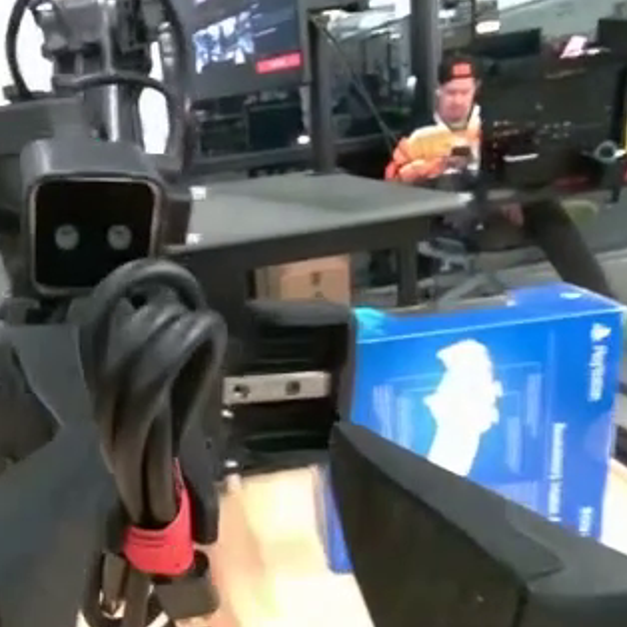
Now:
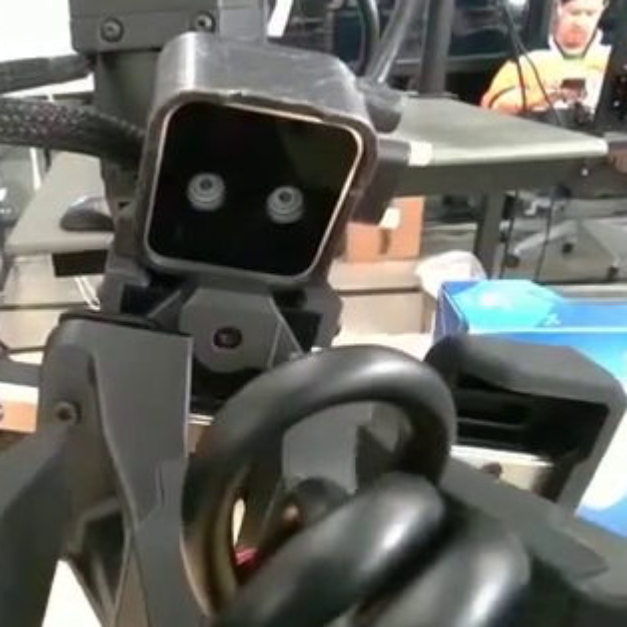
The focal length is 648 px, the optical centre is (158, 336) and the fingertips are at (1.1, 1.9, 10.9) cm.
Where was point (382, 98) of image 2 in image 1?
[163, 162]
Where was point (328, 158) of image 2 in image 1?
[138, 203]
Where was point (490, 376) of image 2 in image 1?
[270, 318]
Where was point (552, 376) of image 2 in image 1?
[311, 314]
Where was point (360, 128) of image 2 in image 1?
[154, 182]
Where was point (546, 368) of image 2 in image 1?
[307, 311]
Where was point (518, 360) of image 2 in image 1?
[287, 308]
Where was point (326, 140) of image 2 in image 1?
[134, 192]
